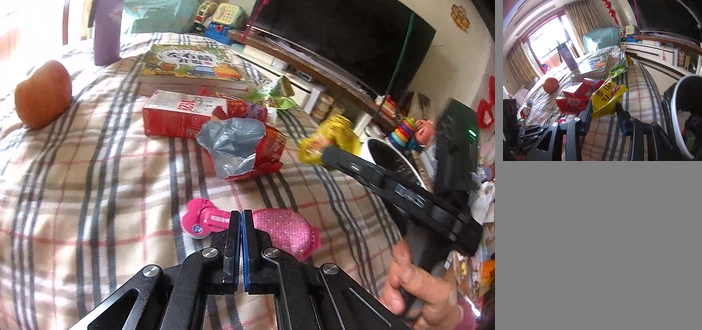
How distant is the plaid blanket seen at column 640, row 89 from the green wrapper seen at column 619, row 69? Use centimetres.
About 8.5 cm
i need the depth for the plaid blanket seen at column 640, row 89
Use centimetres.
About 15.9 cm
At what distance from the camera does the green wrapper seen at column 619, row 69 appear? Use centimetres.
About 21.5 cm
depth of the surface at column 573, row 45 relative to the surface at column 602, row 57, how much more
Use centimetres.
About 174.0 cm
